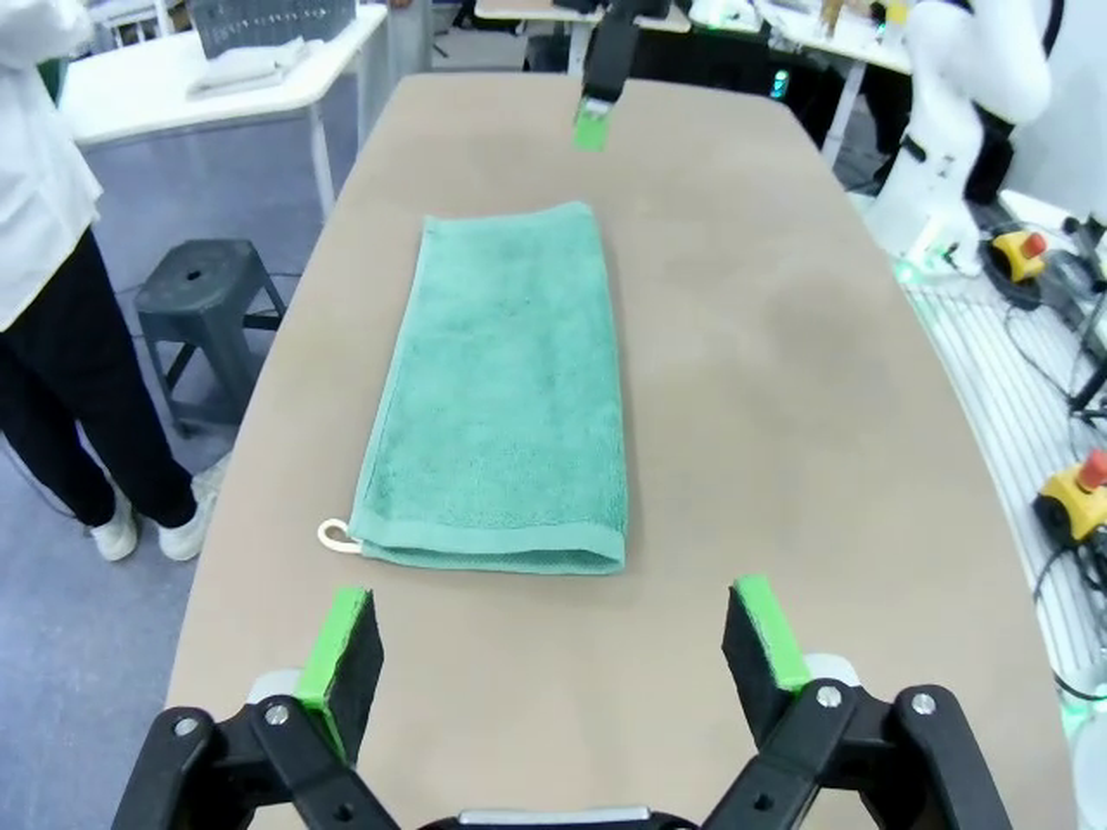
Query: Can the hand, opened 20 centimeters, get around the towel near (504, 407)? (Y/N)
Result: Y
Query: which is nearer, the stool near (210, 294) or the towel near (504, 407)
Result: The towel
